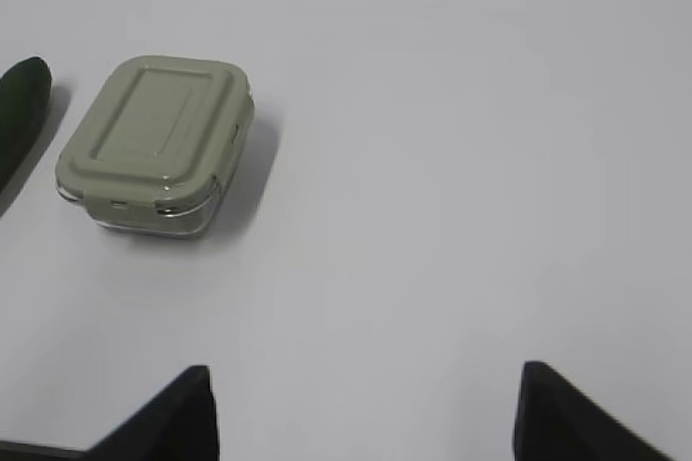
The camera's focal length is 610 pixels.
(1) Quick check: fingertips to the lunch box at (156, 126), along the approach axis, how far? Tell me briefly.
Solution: That'd be 0.307 metres.
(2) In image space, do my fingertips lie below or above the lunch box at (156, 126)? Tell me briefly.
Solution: The fingertips appear below the lunch box at (156, 126) in the image.
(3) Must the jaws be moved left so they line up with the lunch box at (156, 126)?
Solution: Yes
